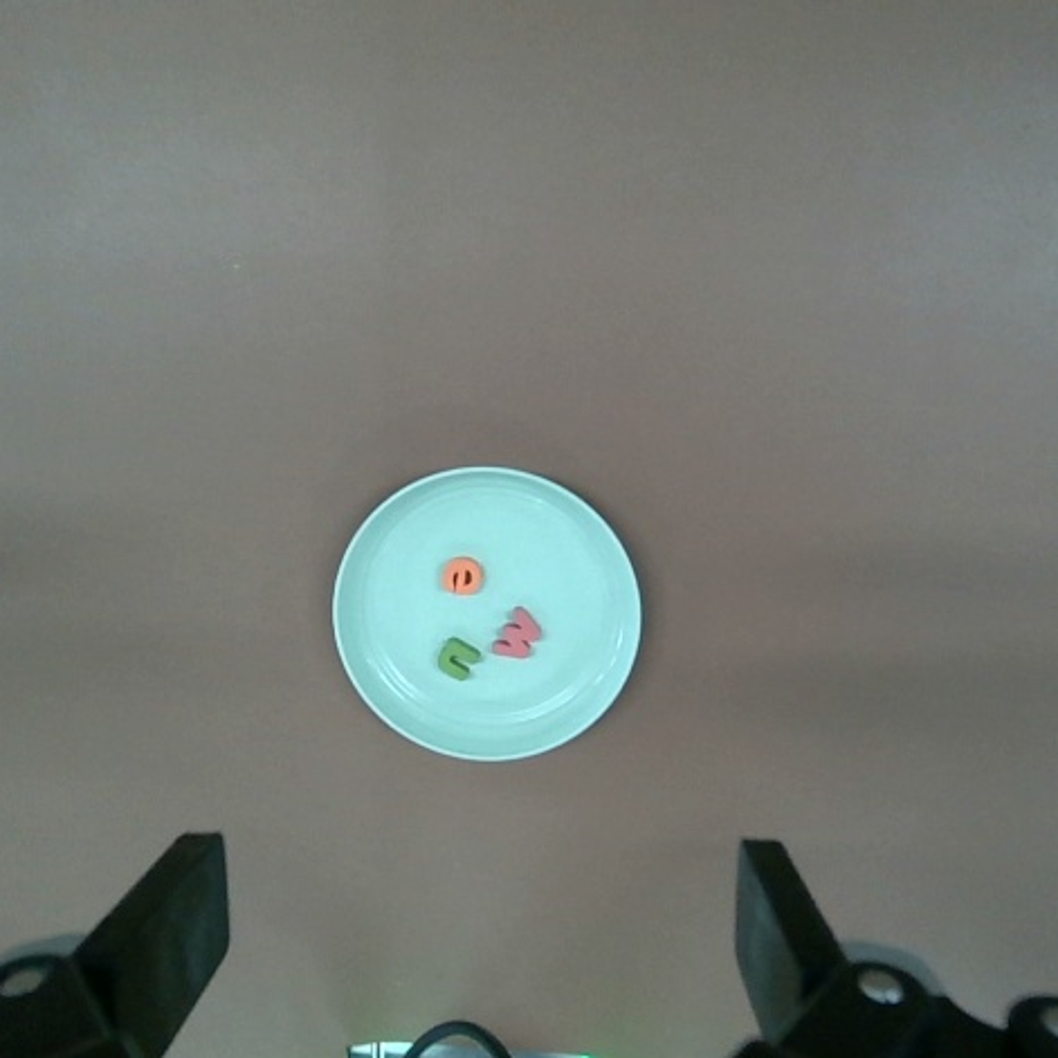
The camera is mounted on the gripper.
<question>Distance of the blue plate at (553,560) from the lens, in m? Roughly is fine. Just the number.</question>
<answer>0.57</answer>
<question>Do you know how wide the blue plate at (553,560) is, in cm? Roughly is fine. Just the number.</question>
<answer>20</answer>
